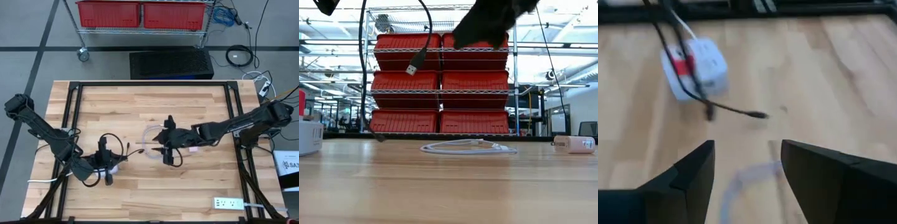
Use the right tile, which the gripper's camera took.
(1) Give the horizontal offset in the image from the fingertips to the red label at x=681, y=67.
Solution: 80 mm to the left.
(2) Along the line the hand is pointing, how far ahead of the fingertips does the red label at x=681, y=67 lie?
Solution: About 215 mm.
